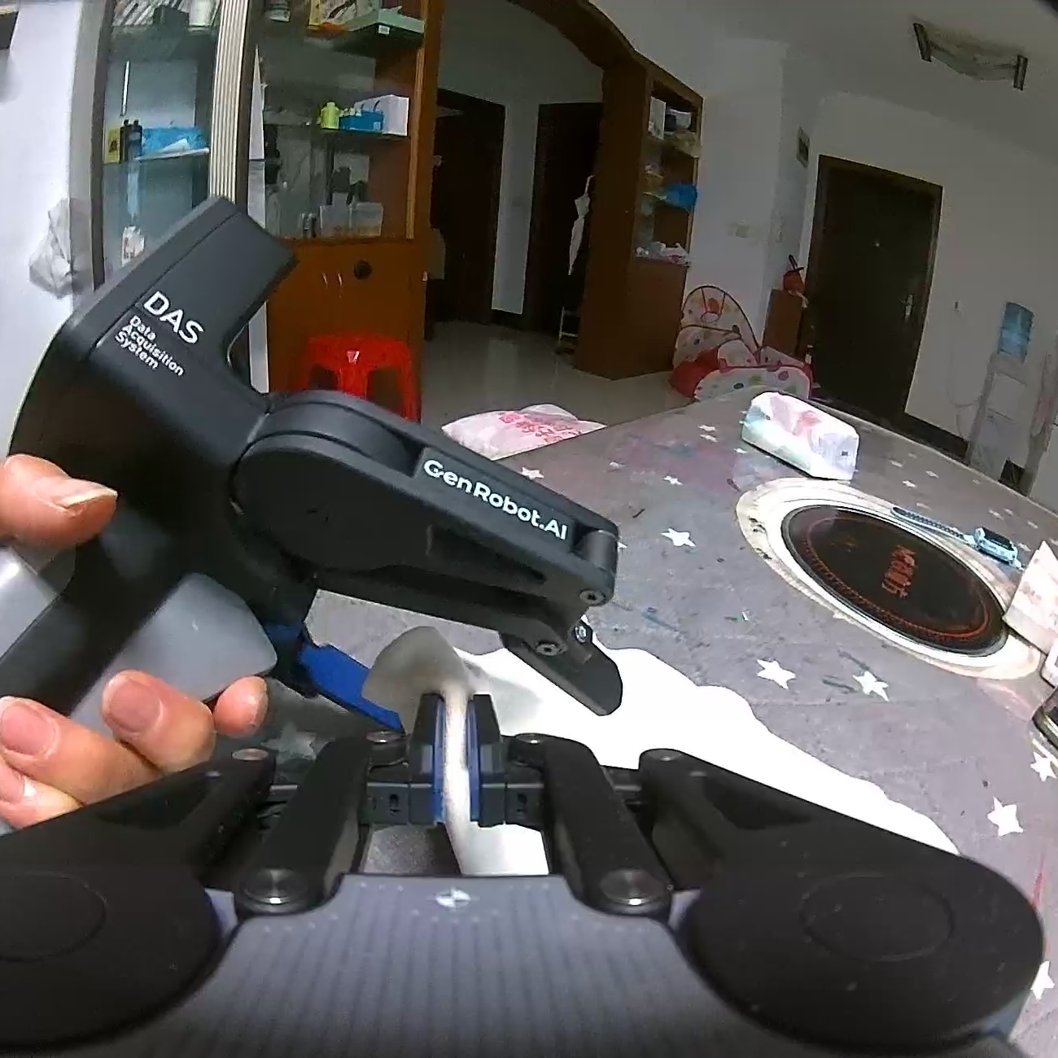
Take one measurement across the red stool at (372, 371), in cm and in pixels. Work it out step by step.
Physical size ≈ 40.6 cm
Endpoints: (303, 352), (416, 383)
Apparent size = √((416 - 303)² + (383 - 352)²) = 117 px
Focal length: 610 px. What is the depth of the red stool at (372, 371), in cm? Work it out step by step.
Depth = focal length × physical size / apparent size = 610 × 40.6 / 117 = 211.7 cm
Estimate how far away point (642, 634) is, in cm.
32.4
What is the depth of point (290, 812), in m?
0.07
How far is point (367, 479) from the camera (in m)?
0.12
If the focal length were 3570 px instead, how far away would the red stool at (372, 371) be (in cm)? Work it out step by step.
Depth = focal length × physical size / apparent size = 3570 × 40.6 / 117 = 1238.8 cm
